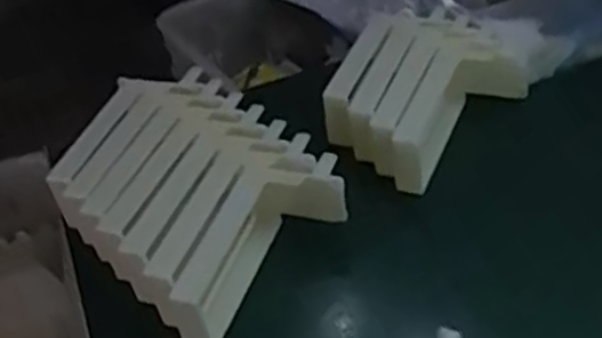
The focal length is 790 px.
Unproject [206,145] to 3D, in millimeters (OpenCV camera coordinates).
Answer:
(-68, -17, 566)

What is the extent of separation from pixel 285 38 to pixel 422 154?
650 mm

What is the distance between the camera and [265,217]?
1.771ft

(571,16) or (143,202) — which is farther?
(571,16)

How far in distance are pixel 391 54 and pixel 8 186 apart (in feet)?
1.573

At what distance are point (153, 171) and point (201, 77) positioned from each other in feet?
0.369

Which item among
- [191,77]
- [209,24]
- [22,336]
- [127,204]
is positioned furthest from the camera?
[209,24]

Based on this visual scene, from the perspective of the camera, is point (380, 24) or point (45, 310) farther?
point (45, 310)

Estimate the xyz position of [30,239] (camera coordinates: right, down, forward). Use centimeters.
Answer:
(-31.2, 8.1, 91.5)

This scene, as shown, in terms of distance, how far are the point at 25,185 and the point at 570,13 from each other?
0.590 metres

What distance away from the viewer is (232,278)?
52.0 cm

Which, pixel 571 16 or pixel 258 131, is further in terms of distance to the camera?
pixel 571 16

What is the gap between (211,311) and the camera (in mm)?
507

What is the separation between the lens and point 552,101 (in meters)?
0.643

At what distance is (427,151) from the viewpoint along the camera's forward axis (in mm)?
582

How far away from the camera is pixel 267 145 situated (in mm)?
557

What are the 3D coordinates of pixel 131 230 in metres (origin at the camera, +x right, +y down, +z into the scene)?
(-0.109, 0.039, 0.511)

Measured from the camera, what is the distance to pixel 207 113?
592 mm

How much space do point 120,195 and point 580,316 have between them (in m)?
0.372

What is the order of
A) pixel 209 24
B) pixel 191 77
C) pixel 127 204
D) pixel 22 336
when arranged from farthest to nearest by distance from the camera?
1. pixel 209 24
2. pixel 22 336
3. pixel 191 77
4. pixel 127 204

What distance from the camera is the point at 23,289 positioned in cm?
88.7

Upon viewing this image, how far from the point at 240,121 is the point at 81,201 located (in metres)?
0.128

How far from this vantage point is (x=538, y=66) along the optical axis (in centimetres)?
65.5
